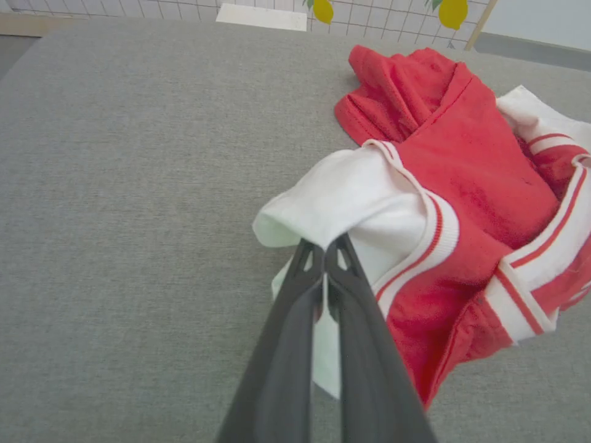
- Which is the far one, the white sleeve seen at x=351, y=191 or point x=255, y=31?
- Point x=255, y=31.
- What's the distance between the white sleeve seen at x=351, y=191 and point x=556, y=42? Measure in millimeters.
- Around 1353 millimeters.
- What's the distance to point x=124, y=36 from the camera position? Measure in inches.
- Around 12.2 inches.
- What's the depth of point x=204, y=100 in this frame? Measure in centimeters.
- Around 25.6 centimeters.
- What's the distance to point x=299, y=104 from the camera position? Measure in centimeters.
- Around 25.9 centimeters.
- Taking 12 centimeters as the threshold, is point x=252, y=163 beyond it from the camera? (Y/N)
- Y.
